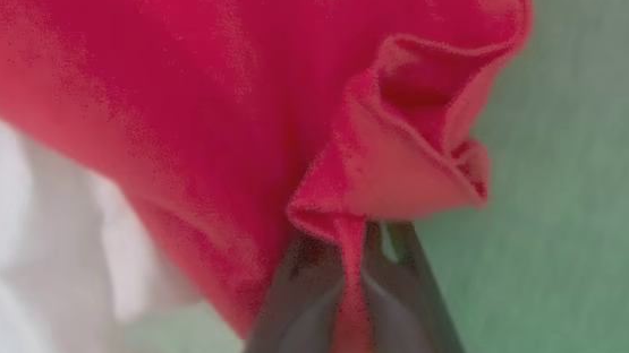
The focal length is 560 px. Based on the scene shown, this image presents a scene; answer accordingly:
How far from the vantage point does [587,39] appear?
0.103 meters

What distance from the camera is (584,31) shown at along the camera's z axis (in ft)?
0.336

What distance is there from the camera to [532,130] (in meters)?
0.110

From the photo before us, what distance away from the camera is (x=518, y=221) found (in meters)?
0.116

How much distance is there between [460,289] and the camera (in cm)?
12.2

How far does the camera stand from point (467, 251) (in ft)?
0.393

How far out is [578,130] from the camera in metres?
0.109

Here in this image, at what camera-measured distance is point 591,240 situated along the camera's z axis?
0.380 ft
